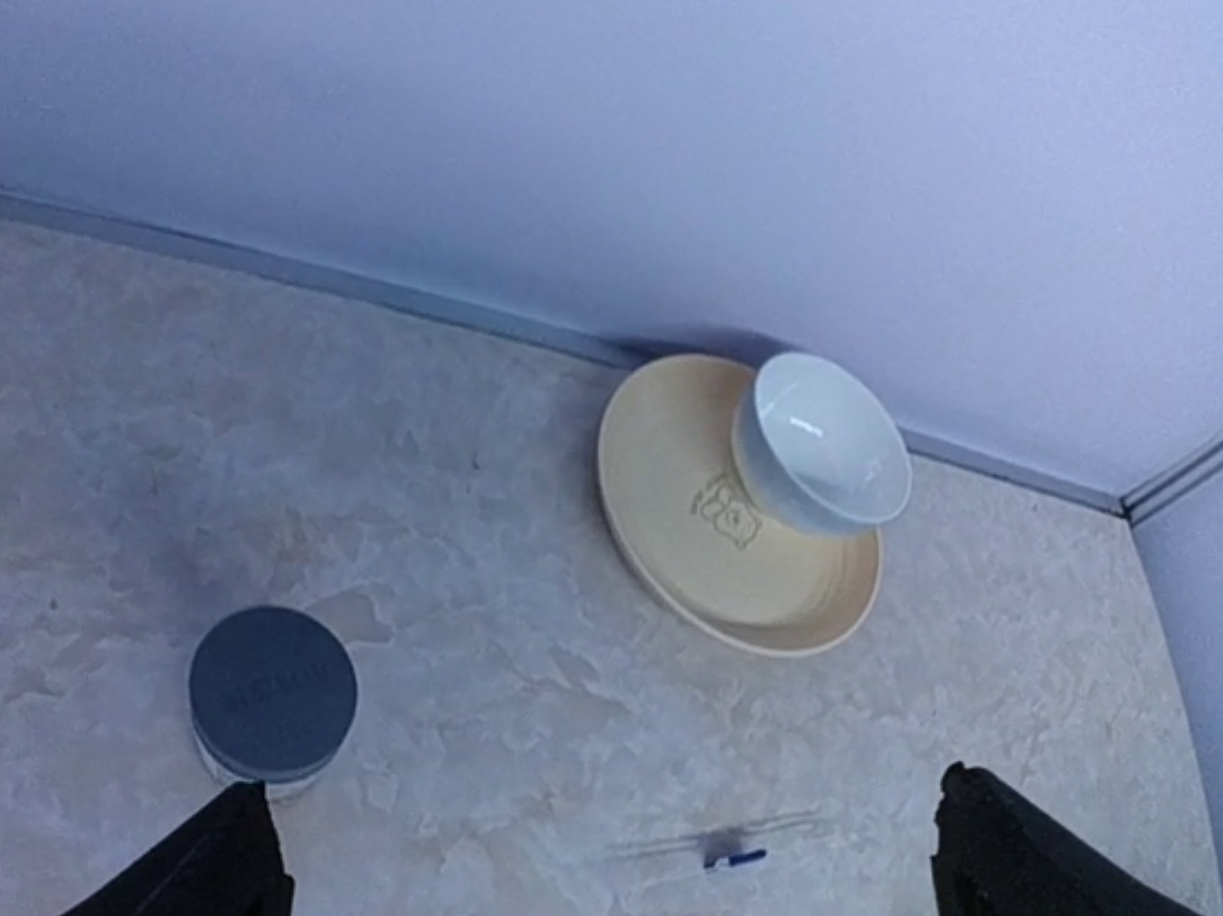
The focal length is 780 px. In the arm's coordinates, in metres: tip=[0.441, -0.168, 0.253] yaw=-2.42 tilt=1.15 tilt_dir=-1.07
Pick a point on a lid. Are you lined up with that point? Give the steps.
Lid: pixel (270, 672)
Going straight down, the gripper lands at: (349, 894)
Gap right in the picture: about -0.045 m
Gap up in the picture: about 0.057 m
Picture right, in the arm's axes = (cos(yaw), sin(yaw)) = (cos(-2.42), sin(-2.42)) = (-0.751, -0.661)
Picture up, in the arm's axes = (-sin(yaw), cos(yaw)) = (0.661, -0.751)
Move = gap right * picture right + gap up * picture up = -0.045 * (-0.751, -0.661) + 0.057 * (0.661, -0.751) = (0.071, -0.013) m
New position = tip + move = (0.441, -0.168) + (0.071, -0.013) = (0.512, -0.181) m
Length of the move = sqrt(0.071^2 + (-0.013)^2) = 0.072 m
Lined up (within 0.02 m)? 0.072 >= 0.02, so no
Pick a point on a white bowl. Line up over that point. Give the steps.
White bowl: pixel (820, 446)
Going straight down, the gripper lands at: (349, 894)
Gap right in the picture: about 0.251 m
Gap up in the picture: about 0.271 m
Picture right, in the arm's axes = (cos(yaw), sin(yaw)) = (cos(-2.42), sin(-2.42)) = (-0.751, -0.661)
Picture up, in the arm's axes = (-sin(yaw), cos(yaw)) = (0.661, -0.751)
Move = gap right * picture right + gap up * picture up = 0.251 * (-0.751, -0.661) + 0.271 * (0.661, -0.751) = (-0.009, -0.369) m
New position = tip + move = (0.441, -0.168) + (-0.009, -0.369) = (0.432, -0.537) m
Length of the move = sqrt((-0.009)^2 + (-0.369)^2) = 0.369 m
Lined up before the move (within 0.02 m)? 0.369 >= 0.02, so no
